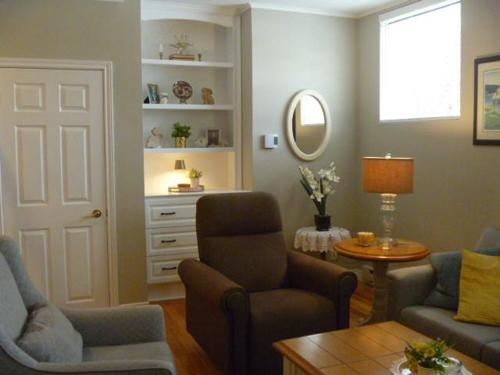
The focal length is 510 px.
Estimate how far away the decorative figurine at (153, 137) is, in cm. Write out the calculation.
Edges: (154, 127), (154, 148)
Actual span ≈ 19.8 cm
Apparent span = 148 − 127 = 21 px
Distance = focal length × actual span / apparent span = 510 × 19.8 / 21 = 480.9 cm
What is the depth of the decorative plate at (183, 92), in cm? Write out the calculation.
Edges: (182, 80), (182, 103)
Actual span ≈ 21.6 cm
Apparent span = 103 − 80 = 23 px
Distance = focal length × actual span / apparent span = 510 × 21.6 / 23 = 479.0 cm
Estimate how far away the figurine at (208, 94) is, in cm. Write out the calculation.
Edges: (206, 87), (208, 104)
Actual span ≈ 16.8 cm
Apparent span = √((208 − 206)² + (104 − 87)²) = 17 px
Distance = focal length × actual span / apparent span = 510 × 16.8 / 17 = 504.0 cm
